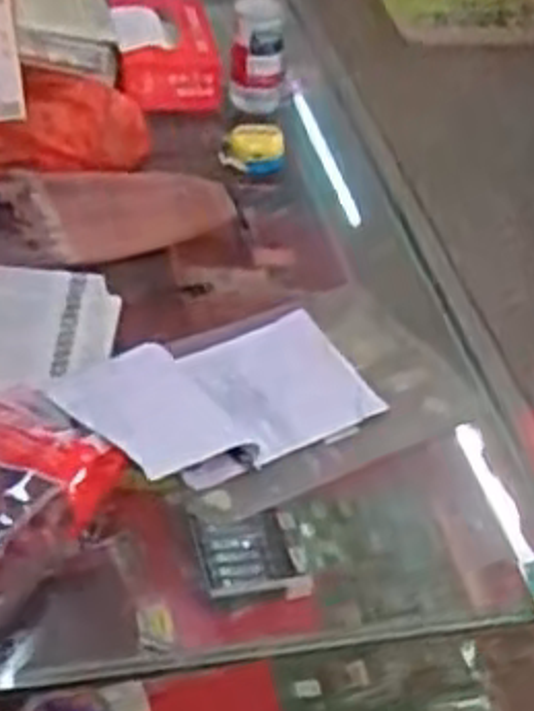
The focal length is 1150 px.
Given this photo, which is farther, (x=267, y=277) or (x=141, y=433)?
(x=267, y=277)

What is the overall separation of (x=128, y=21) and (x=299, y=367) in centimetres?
62.9

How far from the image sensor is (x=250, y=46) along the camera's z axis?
4.684 feet

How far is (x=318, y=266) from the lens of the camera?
160.4 centimetres

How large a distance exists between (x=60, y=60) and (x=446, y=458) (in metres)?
0.639

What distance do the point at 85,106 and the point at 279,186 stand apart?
435 millimetres

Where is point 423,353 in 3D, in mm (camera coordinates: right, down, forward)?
(149, -2, 1087)

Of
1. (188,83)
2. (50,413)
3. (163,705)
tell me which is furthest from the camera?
(188,83)

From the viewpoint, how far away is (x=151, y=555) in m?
1.193

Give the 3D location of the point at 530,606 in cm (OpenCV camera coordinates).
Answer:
(20.6, 19.7, 88.8)

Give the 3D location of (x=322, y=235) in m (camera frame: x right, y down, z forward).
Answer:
(0.077, -0.165, 1.599)

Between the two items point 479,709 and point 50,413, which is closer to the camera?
point 50,413

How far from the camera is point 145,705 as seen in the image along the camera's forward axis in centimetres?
103.3

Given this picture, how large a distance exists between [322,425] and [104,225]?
34.8 cm

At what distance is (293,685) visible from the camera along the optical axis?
1.097 metres

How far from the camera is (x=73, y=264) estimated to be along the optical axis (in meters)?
1.178

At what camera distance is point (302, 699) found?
1095 millimetres

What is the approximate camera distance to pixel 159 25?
1475mm

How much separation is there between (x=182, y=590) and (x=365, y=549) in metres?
0.211

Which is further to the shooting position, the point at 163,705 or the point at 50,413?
the point at 163,705

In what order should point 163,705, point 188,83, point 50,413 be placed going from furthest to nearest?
1. point 188,83
2. point 163,705
3. point 50,413

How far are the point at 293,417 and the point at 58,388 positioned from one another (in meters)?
0.214

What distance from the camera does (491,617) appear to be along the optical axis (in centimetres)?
89.2
